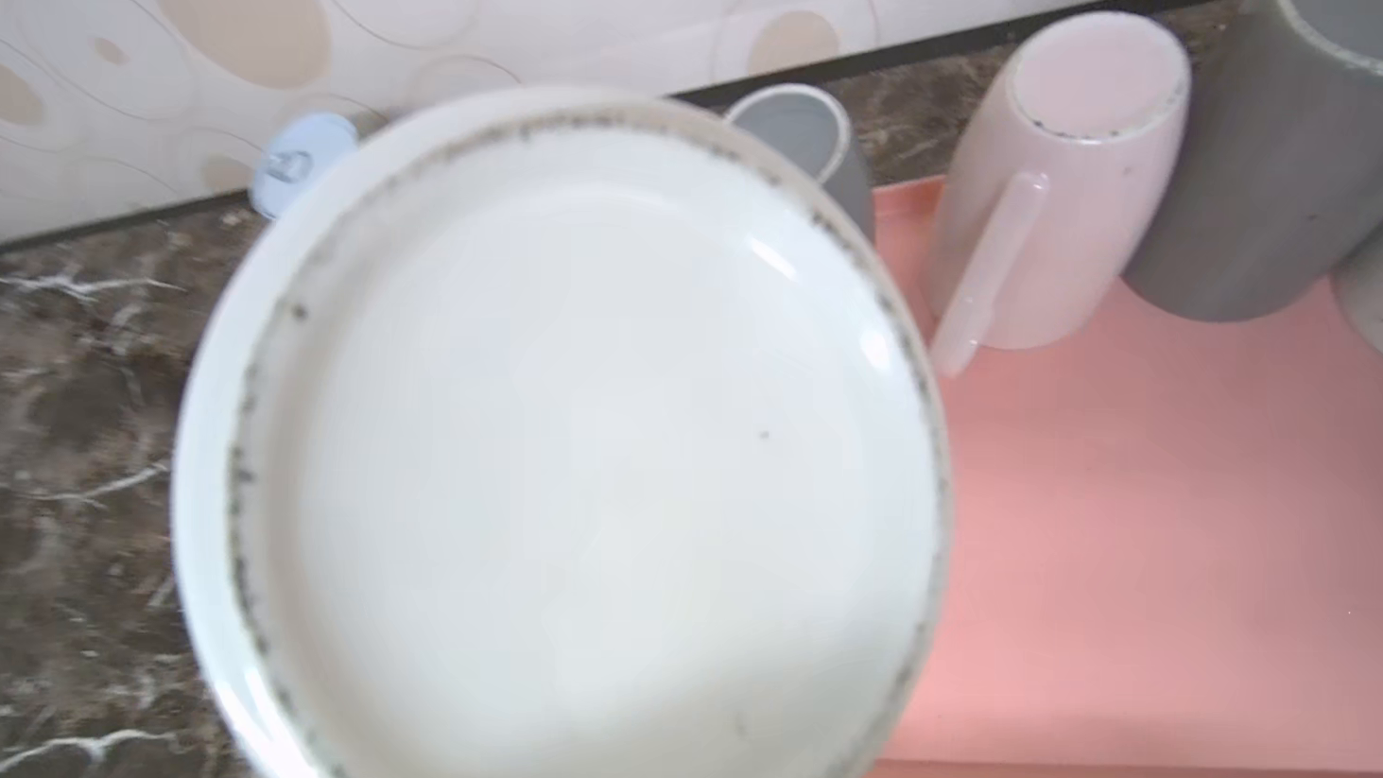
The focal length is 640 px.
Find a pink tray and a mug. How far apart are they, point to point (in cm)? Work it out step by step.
Pink tray: at (1227, 631), depth ≈ 24.1 cm
Mug: at (1063, 158), depth ≈ 21.3 cm
Gap across the image ≈ 17.5 cm
Depth gap = 24.1 - 21.3 = 2.8 cm
Total distance = √(gap across the image² + depth gap²) = √(17.5² + 2.8²) = 17.7 cm
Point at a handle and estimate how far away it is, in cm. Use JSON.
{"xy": [968, 312], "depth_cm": 25.1}
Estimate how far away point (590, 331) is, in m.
0.068
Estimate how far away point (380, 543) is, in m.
0.061
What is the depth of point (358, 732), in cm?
5.7
